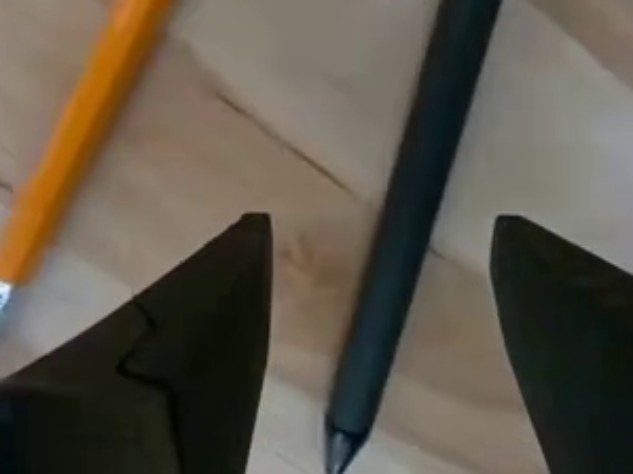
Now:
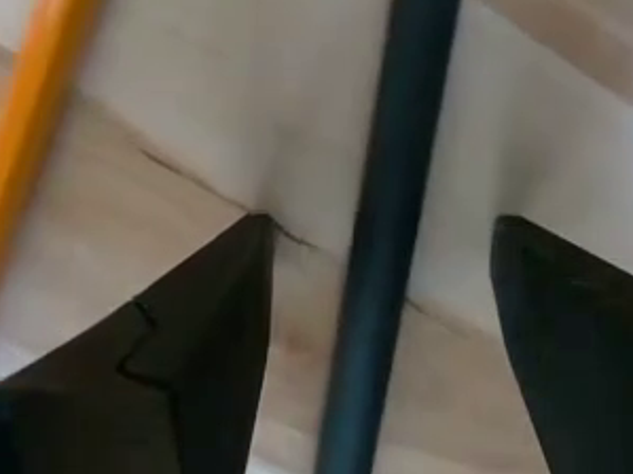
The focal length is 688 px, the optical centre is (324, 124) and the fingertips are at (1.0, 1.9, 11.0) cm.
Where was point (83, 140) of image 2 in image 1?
[166, 78]
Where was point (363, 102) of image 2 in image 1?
[408, 74]
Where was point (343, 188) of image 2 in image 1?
[382, 147]
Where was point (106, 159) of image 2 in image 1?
[184, 97]
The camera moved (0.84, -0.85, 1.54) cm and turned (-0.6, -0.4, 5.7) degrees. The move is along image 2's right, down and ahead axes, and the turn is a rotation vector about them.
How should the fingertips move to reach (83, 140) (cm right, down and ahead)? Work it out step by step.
Same point in image 1: (166, 78)
Lens distortion: small
Corrected for the turn = (166, 78) rotated by (0.6, 0.4, -5.7) degrees = (167, 87)
Disparity in x = 167 - 83 = 84 px
Pixels from centre = 167 - 324 = -157 px
Depth = (focal length · move right - pixels from centre · move ahead) / disparity = (688 · 0.84 - (-157) · 1.54) / 84 = (577.92 - (-241.78)) / 84 = 819.7 / 84 = 9.8 cm
Right of the camera = (x - centre x) · depth / focal length = (83 - 324) · 9.8 / 688 = -3.4 cm
Down from the camera = (y - centre y) · depth / focal length = (140 - 124) · 9.8 / 688 = 0.2 cm
Offset = (right, down, depth) - fingertips = (-3.4, 0.2, 9.8) - (1.0, 1.9, 11.0) = (-4.4, -1.7, -1.2) cm
Between the fingers? no
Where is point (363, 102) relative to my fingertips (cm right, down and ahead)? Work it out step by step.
Same point in image 1: (408, 74)
Lens distortion: small
Corrected for the turn = (408, 74) rotated by (0.6, 0.4, -5.7) degrees = (407, 58)
Disparity in x = 407 - 363 = 44 px
Pixels from centre = 407 - 324 = 83 px
Depth = (focal length · move right - pixels from centre · move ahead) / disparity = (688 · 0.84 - 83 · 1.54) / 44 = (577.92 - 127.82) / 44 = 450.1 / 44 = 10.2 cm
Right of the camera = (x - centre x) · depth / focal length = (363 - 324) · 10.2 / 688 = 0.6 cm
Down from the camera = (y - centre y) · depth / focal length = (102 - 124) · 10.2 / 688 = -0.3 cm
Offset = (right, down, depth) - fingertips = (0.6, -0.3, 10.2) - (1.0, 1.9, 11.0) = (-0.4, -2.2, -0.8) cm
Between the fingers? no
